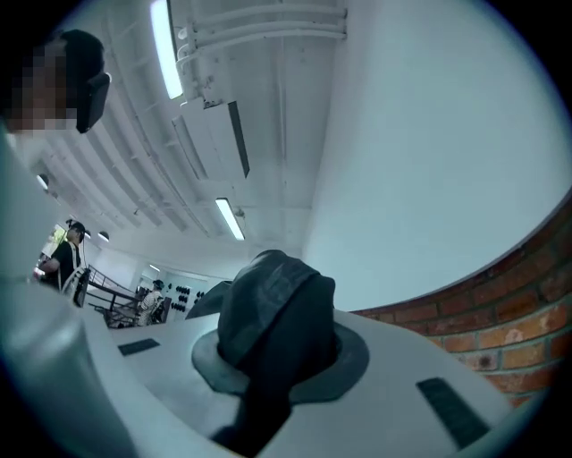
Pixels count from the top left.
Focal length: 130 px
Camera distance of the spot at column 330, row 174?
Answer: 3.9 feet
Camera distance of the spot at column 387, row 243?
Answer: 1.4 feet
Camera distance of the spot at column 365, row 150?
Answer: 1.8 feet
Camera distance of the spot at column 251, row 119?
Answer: 4.6 feet
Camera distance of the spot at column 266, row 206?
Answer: 8.4 feet
